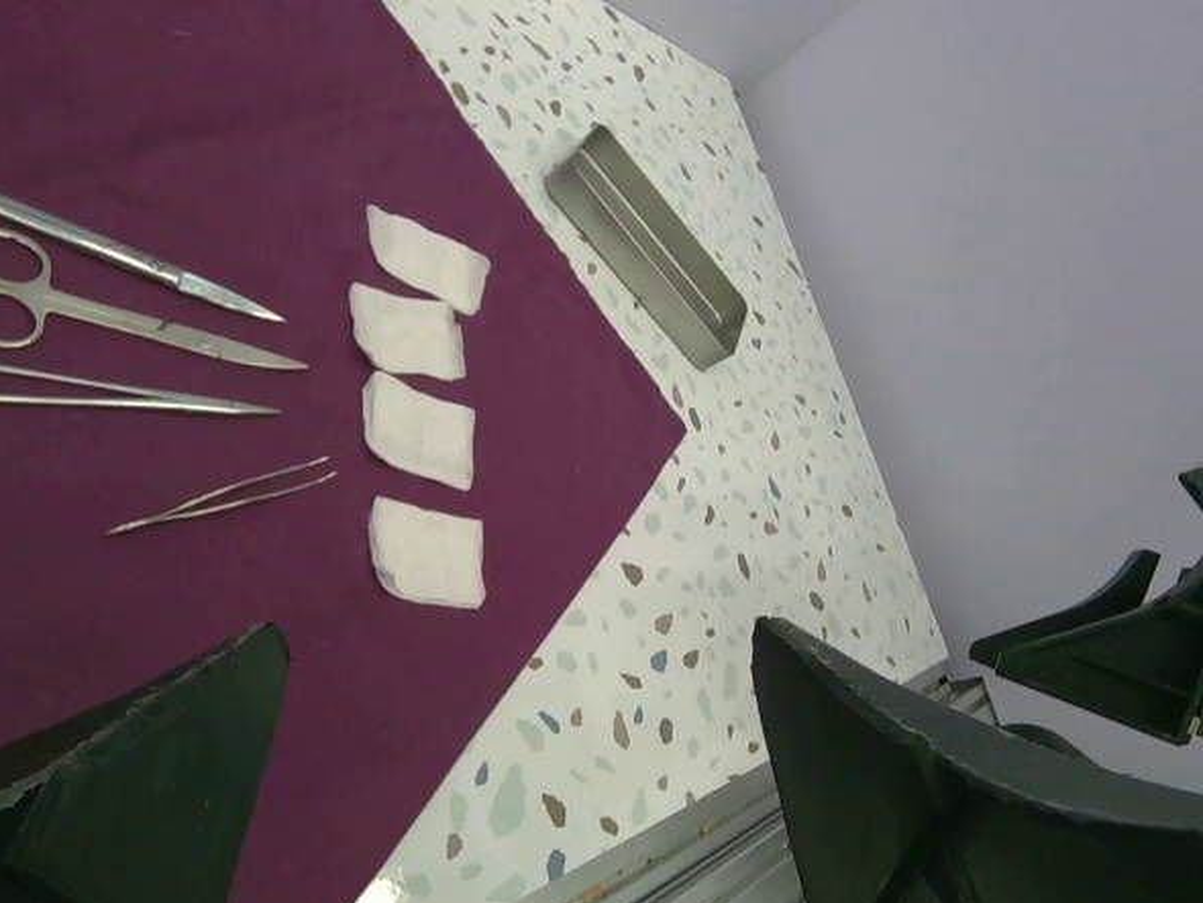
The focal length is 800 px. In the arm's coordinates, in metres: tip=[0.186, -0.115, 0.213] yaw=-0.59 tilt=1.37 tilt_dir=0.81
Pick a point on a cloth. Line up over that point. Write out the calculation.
Cloth: at (402, 335)
Where the gripper would land: (164, 756)
Gap right in the picture ≈ 0.075 m
Gap up in the picture ≈ 0.228 m
Picture right, in the arm's axes = (cos(yaw), sin(yaw)) = (cos(-0.59), sin(-0.59)) = (0.831, -0.556)
Picture up, in the arm's axes = (-sin(yaw), cos(yaw)) = (0.556, 0.831)
Move = gap right × picture right + gap up × picture up = 0.075 × (0.831, -0.556) + 0.228 × (0.556, 0.831) = (0.189, 0.148) m
Goal = tip + move = (0.186, -0.115) + (0.189, 0.148) = (0.375, 0.033) m
Length of the move = √(0.189² + 0.148²) = 0.240 m
Lined up before moving (within 0.02 m)? 0.240 ≥ 0.02, so no
